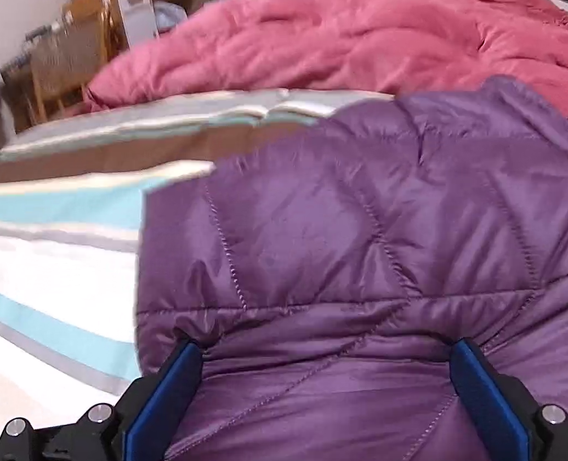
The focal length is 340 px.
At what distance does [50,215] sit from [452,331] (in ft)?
0.875

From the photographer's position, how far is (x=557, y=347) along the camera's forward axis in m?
0.085

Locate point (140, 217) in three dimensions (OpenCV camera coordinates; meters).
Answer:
(-0.085, -0.009, 0.188)

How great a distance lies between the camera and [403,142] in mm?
152

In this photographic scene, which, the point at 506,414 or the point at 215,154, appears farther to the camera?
the point at 215,154

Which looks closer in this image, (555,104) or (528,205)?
(528,205)

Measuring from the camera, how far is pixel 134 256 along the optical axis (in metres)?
0.168

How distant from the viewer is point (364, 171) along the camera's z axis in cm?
13.3

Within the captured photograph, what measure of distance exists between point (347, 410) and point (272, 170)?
0.097 meters

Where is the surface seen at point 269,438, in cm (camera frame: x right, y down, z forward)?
(-0.6, 6.1, 8.7)

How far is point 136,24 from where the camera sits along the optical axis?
56.09 inches

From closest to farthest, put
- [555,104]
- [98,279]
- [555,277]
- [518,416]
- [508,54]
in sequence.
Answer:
[518,416] < [555,277] < [98,279] < [555,104] < [508,54]

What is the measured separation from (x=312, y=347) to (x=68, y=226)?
0.190 m

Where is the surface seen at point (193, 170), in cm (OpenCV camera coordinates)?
(-5.8, -3.9, 20.9)

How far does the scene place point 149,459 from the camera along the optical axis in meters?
0.065

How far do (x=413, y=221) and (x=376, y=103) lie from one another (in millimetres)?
101

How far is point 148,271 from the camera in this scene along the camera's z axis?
0.404 feet

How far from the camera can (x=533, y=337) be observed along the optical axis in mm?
91

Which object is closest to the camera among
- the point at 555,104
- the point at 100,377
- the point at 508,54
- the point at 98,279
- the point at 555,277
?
the point at 555,277

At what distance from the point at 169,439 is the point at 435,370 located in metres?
0.086

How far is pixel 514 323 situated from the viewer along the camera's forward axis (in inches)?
3.72

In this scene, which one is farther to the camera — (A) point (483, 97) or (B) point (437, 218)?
(A) point (483, 97)

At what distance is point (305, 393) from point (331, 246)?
0.157 feet
